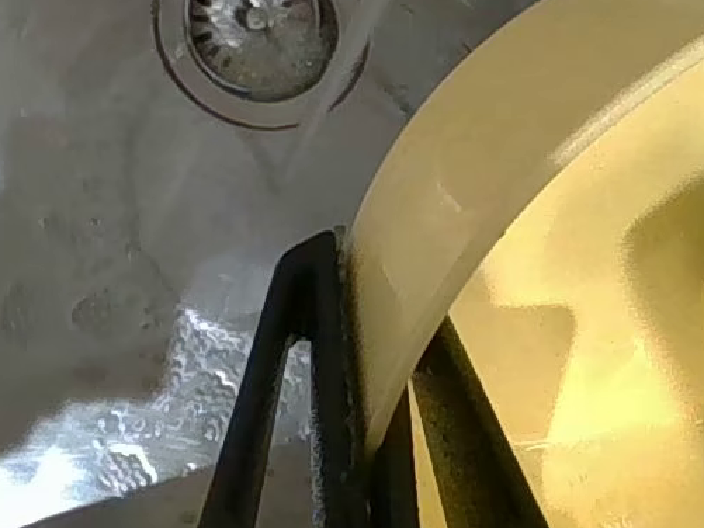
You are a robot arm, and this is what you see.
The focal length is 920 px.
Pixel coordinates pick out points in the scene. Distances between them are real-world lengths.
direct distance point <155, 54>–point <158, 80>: 1.5 cm.
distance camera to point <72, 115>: 46.4 cm.
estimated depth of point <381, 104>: 51.0 cm.
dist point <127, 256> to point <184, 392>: 7.6 cm.
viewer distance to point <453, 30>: 52.4 cm.
